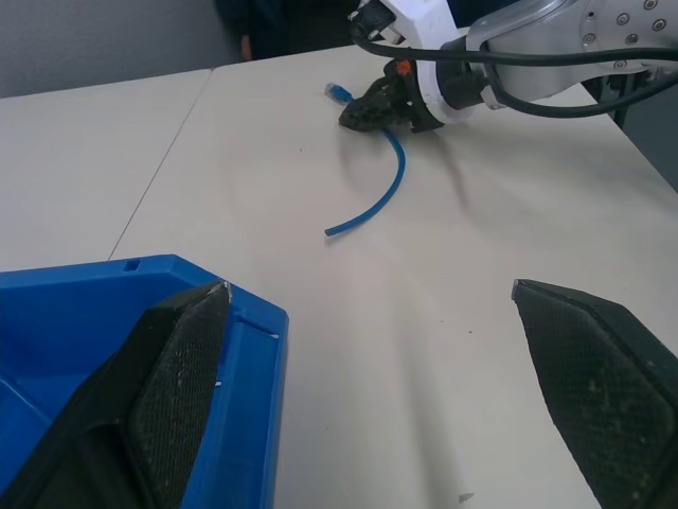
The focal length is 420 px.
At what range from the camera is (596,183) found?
0.31 metres

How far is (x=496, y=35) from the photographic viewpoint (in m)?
0.26

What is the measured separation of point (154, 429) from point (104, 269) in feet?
0.44

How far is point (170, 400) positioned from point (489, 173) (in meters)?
0.32

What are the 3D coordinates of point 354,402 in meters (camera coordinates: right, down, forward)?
(0.008, 0.079, 0.225)

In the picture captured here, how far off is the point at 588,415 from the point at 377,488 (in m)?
0.15

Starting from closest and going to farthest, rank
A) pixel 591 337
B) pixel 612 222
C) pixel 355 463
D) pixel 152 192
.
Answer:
pixel 591 337, pixel 355 463, pixel 612 222, pixel 152 192

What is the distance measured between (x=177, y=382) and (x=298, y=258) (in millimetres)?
236

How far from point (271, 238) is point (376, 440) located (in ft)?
0.56

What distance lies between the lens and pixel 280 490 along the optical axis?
200mm

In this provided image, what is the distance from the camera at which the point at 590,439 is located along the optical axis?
0.07 metres

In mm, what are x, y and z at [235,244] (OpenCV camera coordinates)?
(-81, -9, 327)

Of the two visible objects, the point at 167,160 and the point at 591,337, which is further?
the point at 167,160

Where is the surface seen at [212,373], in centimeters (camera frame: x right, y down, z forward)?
(-2.7, 2.5, 8.8)

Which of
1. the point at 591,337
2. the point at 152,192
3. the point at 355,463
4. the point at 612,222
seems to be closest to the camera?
the point at 591,337

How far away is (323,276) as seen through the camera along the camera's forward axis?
0.29 metres

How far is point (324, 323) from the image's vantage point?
0.26 meters

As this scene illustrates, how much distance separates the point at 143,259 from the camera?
17.6cm

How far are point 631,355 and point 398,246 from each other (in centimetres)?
23.4

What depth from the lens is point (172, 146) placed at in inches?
18.07

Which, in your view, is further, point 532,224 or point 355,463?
point 532,224

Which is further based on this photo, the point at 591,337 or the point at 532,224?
the point at 532,224

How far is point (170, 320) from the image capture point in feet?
0.24
